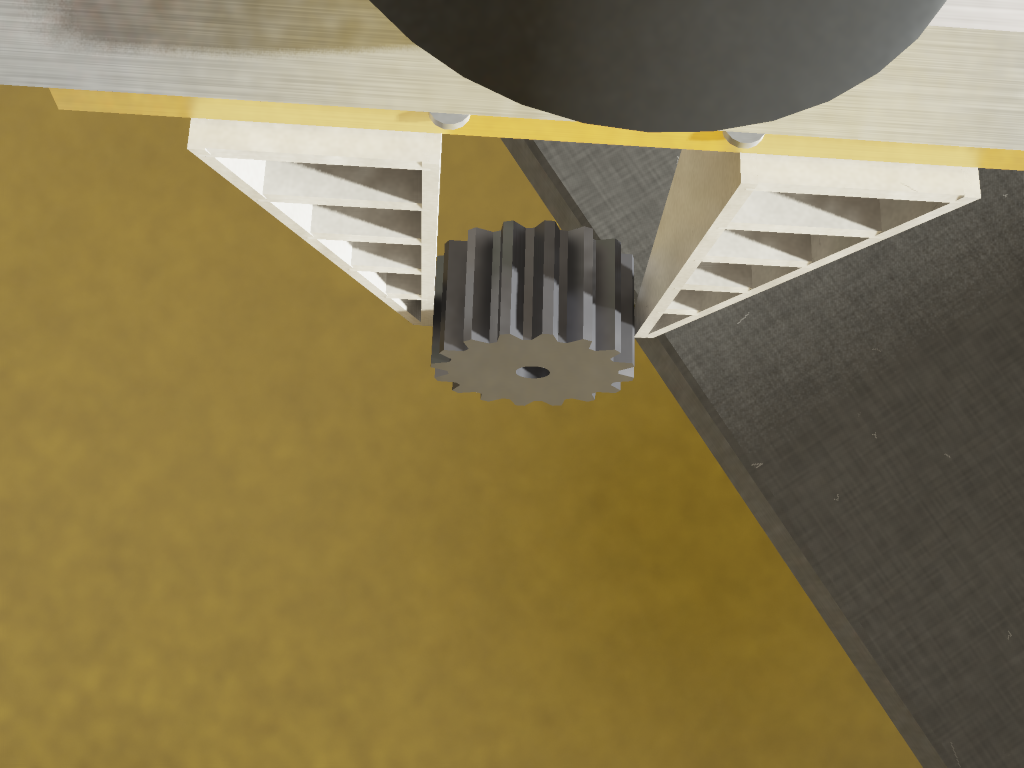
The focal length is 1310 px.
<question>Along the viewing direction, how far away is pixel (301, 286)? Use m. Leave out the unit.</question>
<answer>1.353</answer>
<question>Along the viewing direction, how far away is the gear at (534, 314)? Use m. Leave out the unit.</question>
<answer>0.216</answer>
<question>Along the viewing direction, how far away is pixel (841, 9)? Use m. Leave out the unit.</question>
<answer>0.100</answer>
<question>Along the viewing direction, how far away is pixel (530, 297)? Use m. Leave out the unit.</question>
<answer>0.218</answer>
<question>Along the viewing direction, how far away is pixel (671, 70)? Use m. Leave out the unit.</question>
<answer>0.104</answer>
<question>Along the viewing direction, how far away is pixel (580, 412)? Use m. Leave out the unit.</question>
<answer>1.330</answer>
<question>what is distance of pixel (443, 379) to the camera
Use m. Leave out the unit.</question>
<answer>0.234</answer>
